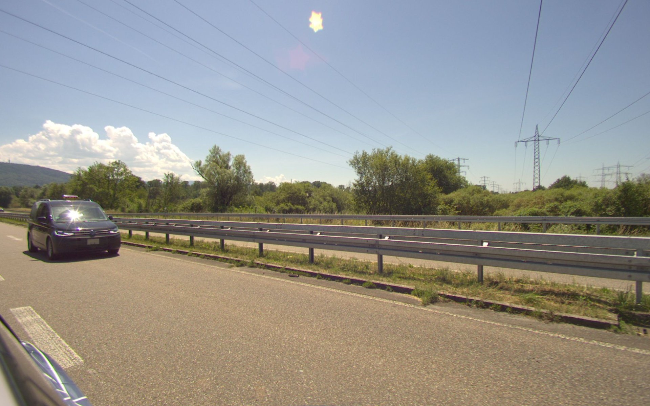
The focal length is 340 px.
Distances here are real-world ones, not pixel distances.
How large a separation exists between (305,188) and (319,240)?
142ft

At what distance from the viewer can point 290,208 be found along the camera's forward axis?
4498cm

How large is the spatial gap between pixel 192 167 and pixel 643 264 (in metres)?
60.0

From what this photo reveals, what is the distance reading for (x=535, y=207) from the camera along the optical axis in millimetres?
26655

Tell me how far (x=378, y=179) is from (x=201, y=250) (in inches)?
1014

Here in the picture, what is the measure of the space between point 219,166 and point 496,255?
51.8m

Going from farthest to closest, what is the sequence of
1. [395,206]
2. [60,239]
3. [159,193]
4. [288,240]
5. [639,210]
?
1. [159,193]
2. [395,206]
3. [639,210]
4. [60,239]
5. [288,240]

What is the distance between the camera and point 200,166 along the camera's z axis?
188 feet

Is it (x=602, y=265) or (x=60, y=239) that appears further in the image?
(x=60, y=239)

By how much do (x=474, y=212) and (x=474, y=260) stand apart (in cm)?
3334

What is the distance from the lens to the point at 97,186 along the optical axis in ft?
259

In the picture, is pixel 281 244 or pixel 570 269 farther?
pixel 281 244

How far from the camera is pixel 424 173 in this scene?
31.7 metres

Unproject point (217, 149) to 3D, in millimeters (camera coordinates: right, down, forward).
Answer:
(-16583, -8235, 54667)

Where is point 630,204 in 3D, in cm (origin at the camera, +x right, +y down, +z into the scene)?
(1866, 17, 2028)

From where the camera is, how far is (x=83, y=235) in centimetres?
1229

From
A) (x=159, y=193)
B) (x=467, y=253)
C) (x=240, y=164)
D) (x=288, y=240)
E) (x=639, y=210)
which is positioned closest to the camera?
(x=467, y=253)

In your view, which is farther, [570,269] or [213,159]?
[213,159]

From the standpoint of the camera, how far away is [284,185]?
48.9 m

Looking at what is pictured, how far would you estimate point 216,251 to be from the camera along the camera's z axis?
425 inches

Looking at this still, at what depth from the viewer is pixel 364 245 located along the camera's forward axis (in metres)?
7.03

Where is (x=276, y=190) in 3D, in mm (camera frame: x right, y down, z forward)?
(-6477, -1562, 50272)

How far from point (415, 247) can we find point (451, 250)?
24.5 inches
